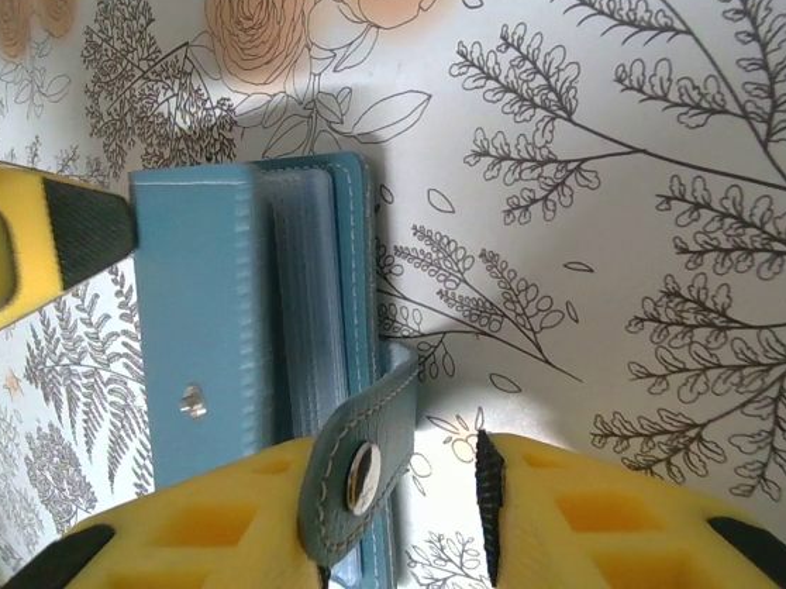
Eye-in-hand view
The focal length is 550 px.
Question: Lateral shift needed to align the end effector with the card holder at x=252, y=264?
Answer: 2.9 centimetres to the left

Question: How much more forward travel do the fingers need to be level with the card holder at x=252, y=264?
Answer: About 2.3 centimetres

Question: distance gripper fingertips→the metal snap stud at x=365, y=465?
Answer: About 1.0 centimetres

